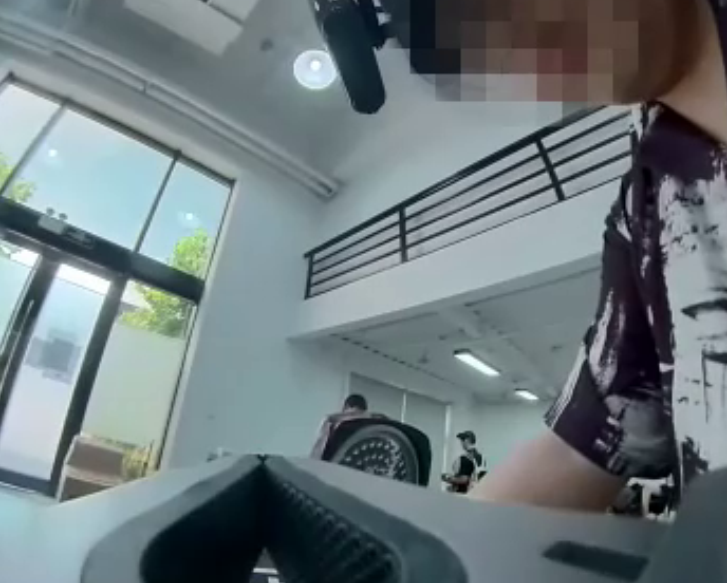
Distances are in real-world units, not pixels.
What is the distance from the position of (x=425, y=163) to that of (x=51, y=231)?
166.08 inches

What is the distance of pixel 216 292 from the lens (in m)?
3.398

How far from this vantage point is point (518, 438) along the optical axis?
614.7 centimetres

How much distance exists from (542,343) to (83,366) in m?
5.342

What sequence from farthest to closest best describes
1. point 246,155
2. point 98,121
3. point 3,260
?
point 246,155 → point 98,121 → point 3,260

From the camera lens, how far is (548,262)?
2.269 metres

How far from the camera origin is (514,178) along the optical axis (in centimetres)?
287.6

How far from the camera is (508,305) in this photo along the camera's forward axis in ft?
10.738

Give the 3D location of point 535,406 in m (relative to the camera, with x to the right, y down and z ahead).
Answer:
(3.487, 2.183, 6.221)

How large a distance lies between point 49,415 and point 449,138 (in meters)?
5.130

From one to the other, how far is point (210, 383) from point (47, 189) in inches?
113.83

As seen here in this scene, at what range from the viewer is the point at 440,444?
6.222 m

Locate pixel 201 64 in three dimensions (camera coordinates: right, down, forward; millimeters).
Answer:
(-2093, -3390, 3673)

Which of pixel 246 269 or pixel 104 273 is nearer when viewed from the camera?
pixel 104 273

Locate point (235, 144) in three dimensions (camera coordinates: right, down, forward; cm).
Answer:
(-162.3, -203.9, 388.1)

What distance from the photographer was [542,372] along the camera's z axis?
5.379 metres

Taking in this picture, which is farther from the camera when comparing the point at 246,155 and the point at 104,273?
the point at 246,155

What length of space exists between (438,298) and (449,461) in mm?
4944

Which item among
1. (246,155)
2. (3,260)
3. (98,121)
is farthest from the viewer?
(246,155)

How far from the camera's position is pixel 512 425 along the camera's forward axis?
20.770ft

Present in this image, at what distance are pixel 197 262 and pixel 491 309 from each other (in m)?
3.348

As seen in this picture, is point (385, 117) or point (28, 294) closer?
point (28, 294)

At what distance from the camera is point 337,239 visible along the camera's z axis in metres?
4.170
